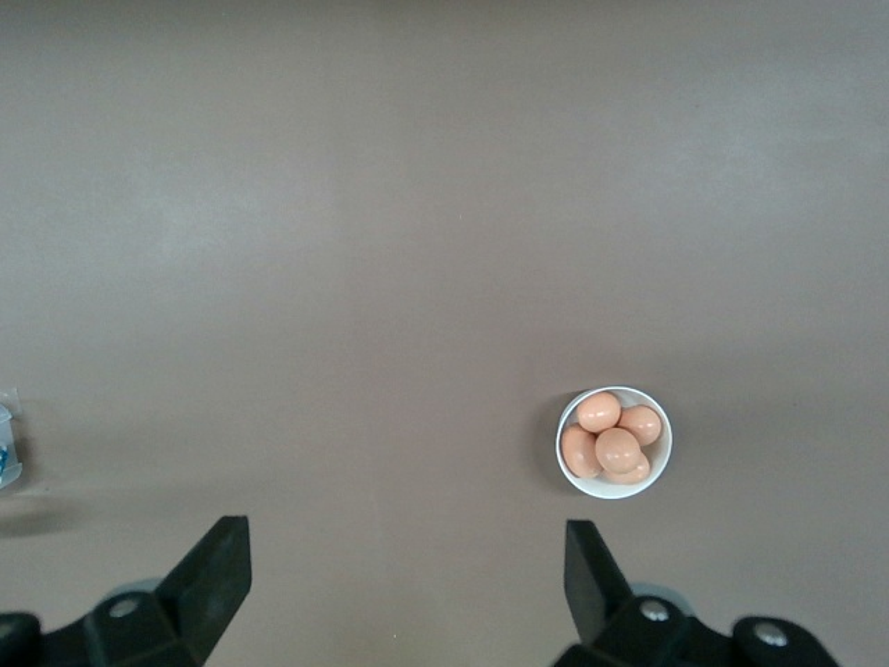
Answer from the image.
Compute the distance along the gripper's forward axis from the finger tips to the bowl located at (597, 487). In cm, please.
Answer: 37.2
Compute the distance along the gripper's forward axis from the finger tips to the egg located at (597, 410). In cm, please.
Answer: 36.7
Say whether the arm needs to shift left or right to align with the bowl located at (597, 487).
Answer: right
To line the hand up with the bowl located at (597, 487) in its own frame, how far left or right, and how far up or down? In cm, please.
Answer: right by 16.9; down by 14.0
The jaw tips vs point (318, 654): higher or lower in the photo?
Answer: higher
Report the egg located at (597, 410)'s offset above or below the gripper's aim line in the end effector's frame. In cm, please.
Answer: down by 5.8
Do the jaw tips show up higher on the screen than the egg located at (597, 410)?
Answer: no
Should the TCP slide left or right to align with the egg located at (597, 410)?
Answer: right
